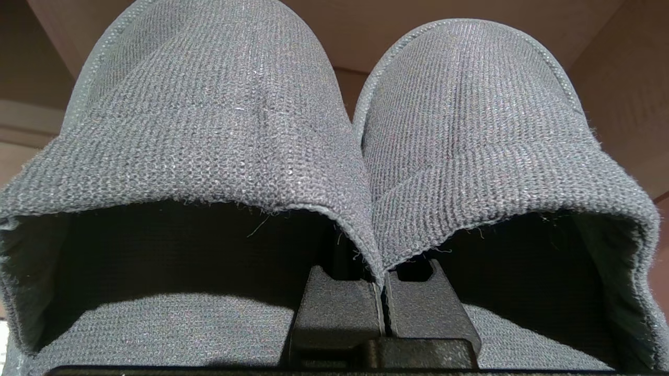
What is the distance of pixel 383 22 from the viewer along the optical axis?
1000mm

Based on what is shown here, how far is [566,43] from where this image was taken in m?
0.975

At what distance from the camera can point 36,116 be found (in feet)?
2.587

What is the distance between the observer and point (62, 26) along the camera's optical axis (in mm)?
549

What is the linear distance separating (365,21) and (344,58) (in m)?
0.143

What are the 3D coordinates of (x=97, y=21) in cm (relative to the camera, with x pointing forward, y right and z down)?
(60.5, -43.4, -30.3)

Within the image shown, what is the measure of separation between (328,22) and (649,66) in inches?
32.32

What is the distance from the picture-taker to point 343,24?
3.355 feet

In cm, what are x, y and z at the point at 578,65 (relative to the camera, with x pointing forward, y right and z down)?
(101.0, 72.8, -37.4)

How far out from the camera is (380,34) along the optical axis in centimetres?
103.2

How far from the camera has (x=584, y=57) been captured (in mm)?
990

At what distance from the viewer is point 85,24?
1.906 ft

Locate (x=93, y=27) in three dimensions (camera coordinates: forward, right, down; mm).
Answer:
(597, -435, -289)

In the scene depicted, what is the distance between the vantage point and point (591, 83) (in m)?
0.946
